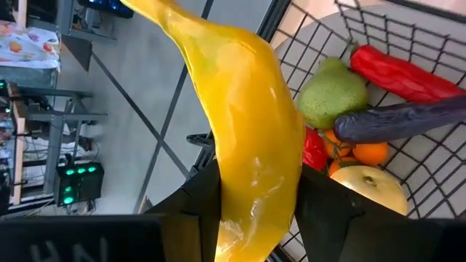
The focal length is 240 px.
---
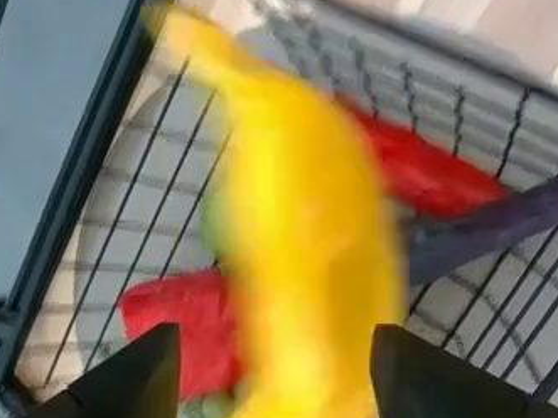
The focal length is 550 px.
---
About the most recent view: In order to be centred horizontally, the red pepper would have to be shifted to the right.
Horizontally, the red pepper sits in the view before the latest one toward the right.
